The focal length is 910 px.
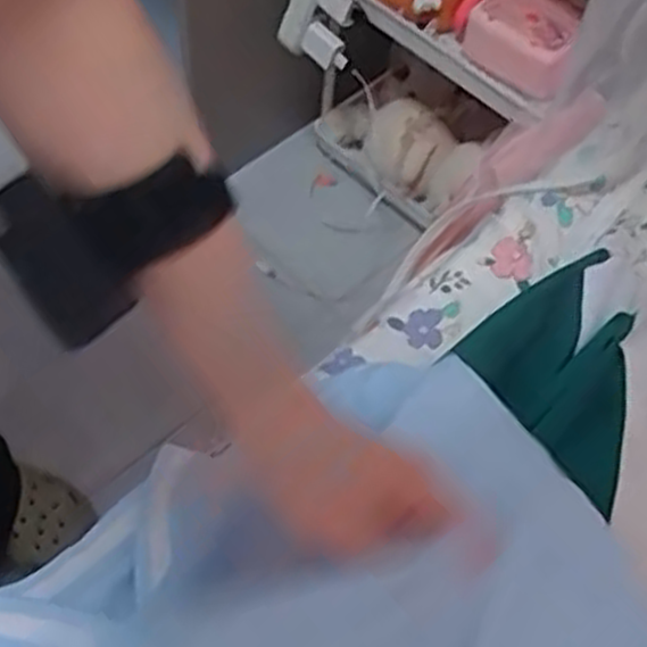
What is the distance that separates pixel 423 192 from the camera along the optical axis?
126.1 cm

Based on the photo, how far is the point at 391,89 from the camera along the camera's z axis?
4.457 ft

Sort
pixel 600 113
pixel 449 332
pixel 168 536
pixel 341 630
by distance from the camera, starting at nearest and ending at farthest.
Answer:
pixel 341 630 → pixel 168 536 → pixel 449 332 → pixel 600 113

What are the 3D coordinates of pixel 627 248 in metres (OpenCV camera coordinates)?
(0.208, -0.052, 0.617)

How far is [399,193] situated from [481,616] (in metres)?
0.90

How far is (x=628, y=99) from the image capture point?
73.2 cm

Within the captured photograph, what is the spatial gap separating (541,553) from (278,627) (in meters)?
0.14

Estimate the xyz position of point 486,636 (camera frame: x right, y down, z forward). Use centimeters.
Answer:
(8.0, 15.3, 44.3)

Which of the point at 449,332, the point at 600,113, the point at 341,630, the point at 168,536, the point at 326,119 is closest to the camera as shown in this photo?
the point at 341,630

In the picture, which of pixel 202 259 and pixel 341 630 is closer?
pixel 202 259

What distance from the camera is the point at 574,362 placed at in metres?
0.57

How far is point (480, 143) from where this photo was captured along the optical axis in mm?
1236

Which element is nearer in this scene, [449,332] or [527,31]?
[449,332]

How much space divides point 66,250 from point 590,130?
0.51m

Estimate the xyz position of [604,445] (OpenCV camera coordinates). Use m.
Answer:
(0.158, 0.068, 0.506)

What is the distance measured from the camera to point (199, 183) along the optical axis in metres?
0.39

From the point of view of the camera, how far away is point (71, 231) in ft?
1.23

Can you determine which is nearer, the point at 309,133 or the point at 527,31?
the point at 527,31

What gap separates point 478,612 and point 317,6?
814 millimetres

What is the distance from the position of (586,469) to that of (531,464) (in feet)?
0.18

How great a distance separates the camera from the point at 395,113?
1248mm

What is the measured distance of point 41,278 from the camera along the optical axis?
14.66 inches

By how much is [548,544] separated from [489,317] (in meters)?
0.21
